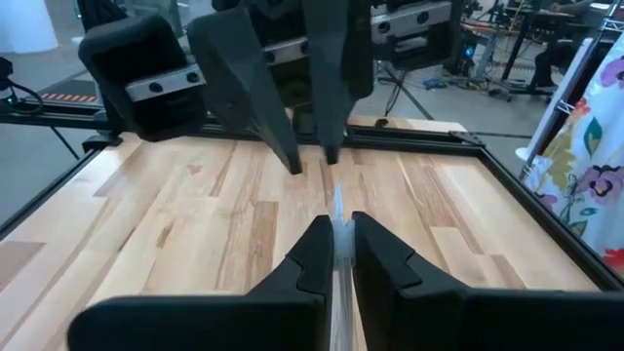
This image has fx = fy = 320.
### What's the distance from my viewpoint to pixel (164, 134), in metres?
0.18 m

### Let me check the distance from pixel (408, 58) to pixel (89, 19). Answer in metres.
0.56 m

### How far off is pixel (559, 192) from whoever took this picture, in metres?
1.35 m

### Estimate how far from the lens pixel (320, 97) is. Answer in metres.
0.12 m

### Tell me: pixel (122, 101) or pixel (574, 130), which is nearer the camera?
Pixel (122, 101)

